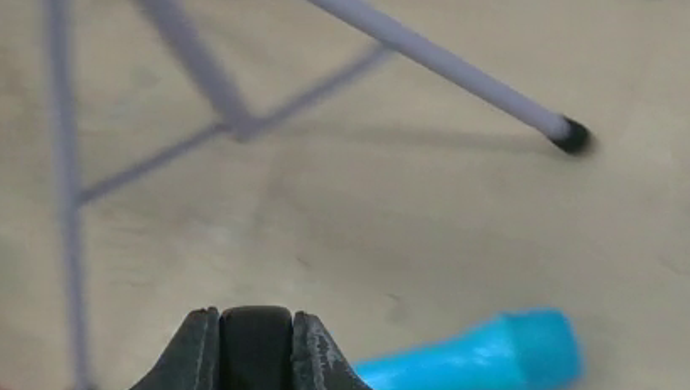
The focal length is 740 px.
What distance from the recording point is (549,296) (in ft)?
1.442

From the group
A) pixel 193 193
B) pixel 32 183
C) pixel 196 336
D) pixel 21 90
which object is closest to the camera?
pixel 196 336

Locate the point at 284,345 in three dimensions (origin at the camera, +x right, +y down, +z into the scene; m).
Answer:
(-0.010, 0.025, 0.119)

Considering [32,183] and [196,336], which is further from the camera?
[32,183]

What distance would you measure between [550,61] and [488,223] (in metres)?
0.125

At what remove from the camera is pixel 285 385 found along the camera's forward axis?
0.357 ft

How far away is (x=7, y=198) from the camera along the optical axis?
0.585 metres

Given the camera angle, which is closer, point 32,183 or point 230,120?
point 230,120

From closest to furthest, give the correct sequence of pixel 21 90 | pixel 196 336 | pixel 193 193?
1. pixel 196 336
2. pixel 193 193
3. pixel 21 90

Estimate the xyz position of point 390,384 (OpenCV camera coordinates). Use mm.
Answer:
(24, 104, 404)

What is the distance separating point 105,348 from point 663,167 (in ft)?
1.246

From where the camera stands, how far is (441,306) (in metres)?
0.452

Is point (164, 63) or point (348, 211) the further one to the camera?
point (164, 63)

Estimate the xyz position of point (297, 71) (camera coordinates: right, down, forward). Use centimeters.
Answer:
(-3.8, -9.3, 56.6)

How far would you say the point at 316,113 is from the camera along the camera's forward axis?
54.3 centimetres

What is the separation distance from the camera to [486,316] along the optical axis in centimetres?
44.2

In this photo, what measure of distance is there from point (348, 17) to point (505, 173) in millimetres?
161

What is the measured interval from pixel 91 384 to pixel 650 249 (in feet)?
1.164

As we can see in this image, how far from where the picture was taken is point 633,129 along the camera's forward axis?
47.5cm

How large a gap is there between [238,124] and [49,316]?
0.204 metres

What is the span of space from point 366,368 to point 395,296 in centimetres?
6.2

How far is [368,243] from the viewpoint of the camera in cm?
48.4

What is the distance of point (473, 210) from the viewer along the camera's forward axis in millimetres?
476
